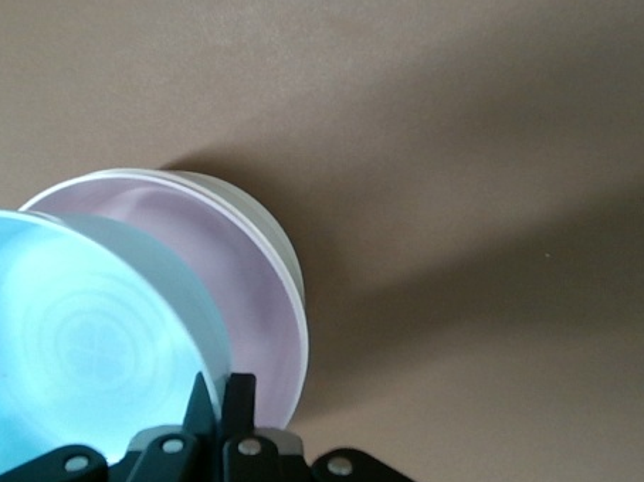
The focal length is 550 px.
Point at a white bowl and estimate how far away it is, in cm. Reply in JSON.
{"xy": [268, 226], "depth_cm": 21.4}
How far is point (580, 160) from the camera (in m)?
0.187
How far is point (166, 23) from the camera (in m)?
0.216
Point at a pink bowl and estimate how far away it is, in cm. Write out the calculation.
Location: (233, 275)
Edges: (102, 171), (308, 358)
Span in pixels = √((308 - 102)² + (358 - 171)²) = 278 px
Real span ≈ 11.1 cm
Distance from the camera = focal length × real span / span in pixels = 550 × 11.1 / 278 = 22.0 cm
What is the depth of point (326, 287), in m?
0.226
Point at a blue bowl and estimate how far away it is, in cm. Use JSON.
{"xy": [6, 360], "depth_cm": 18.9}
